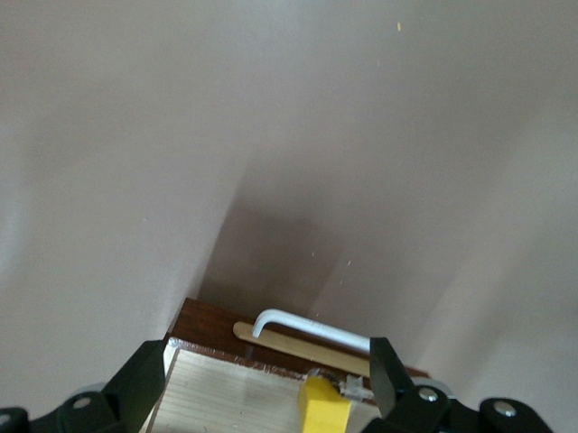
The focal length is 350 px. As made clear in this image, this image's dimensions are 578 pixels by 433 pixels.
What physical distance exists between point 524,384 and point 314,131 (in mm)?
590

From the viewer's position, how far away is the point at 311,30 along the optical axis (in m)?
0.410

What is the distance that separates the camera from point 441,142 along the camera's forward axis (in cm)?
46.5

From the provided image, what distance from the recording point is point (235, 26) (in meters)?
0.403

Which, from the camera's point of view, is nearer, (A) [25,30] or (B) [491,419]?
(B) [491,419]

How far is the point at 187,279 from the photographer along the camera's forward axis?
50.5 cm

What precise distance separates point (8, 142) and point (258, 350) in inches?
15.52

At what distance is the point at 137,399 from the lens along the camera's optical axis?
4.83 inches

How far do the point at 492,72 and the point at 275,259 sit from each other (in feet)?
1.233

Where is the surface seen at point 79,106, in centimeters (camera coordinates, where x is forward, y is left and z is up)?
(41.9, 25.7, 13.5)

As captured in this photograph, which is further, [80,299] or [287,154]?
[80,299]

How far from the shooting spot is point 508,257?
1.745 ft

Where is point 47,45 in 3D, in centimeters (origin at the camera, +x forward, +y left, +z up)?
(39.5, 27.8, 19.7)

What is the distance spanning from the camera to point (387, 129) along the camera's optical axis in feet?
1.491

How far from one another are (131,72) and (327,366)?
1.325ft

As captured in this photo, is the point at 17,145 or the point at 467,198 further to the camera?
the point at 467,198

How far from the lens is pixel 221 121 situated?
1.432 ft
